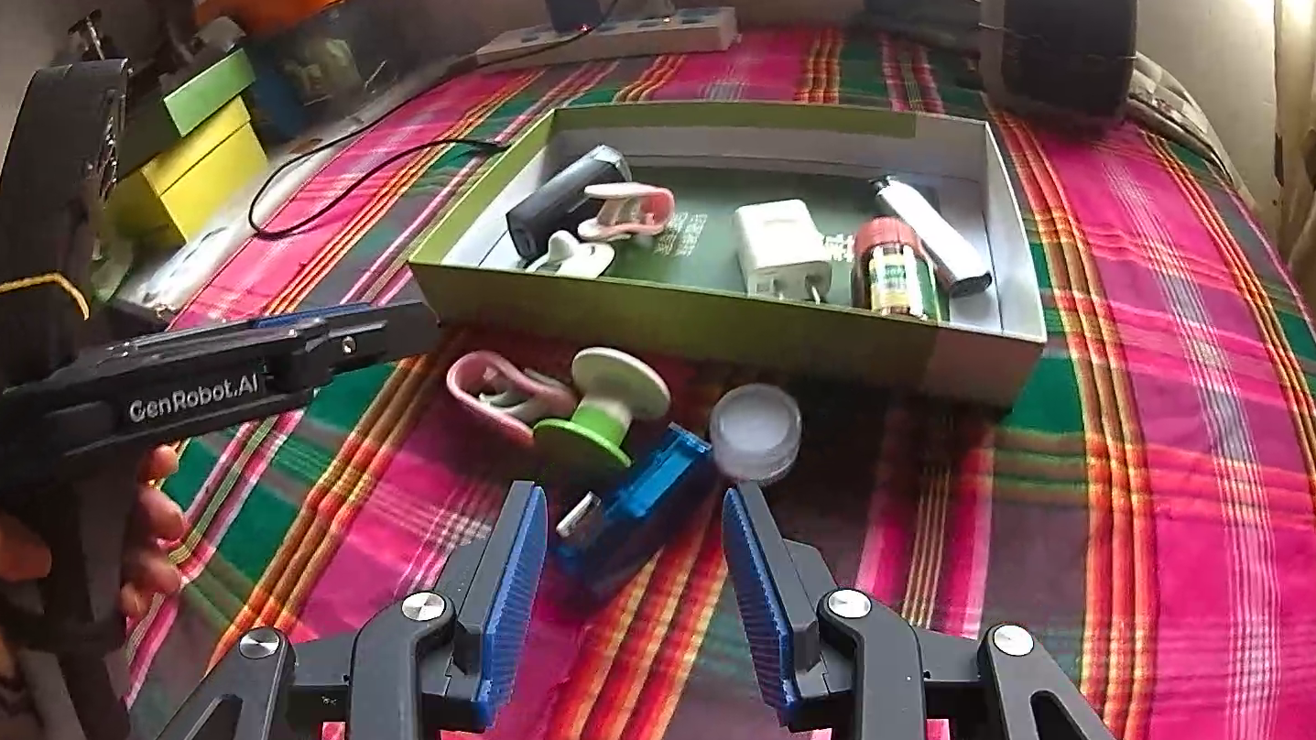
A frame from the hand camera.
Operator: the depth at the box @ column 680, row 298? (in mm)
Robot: 181
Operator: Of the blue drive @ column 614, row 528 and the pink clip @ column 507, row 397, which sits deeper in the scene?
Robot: pink clip
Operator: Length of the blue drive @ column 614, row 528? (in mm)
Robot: 53
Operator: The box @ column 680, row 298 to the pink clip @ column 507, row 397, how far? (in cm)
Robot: 7
